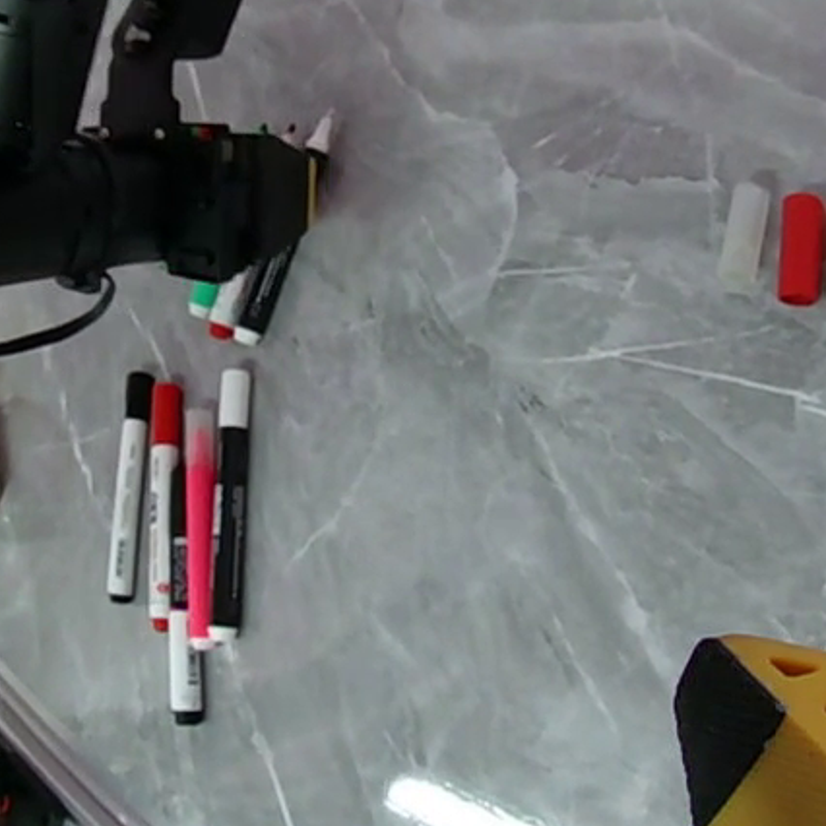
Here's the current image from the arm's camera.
Prompt: Because of the red cap near column 167, row 398, which side of the frame is the safe lane, left or right?
Response: right

Prompt: Swinging the camera left or right: which one points it more at the red cap near column 167, row 398?
Response: left

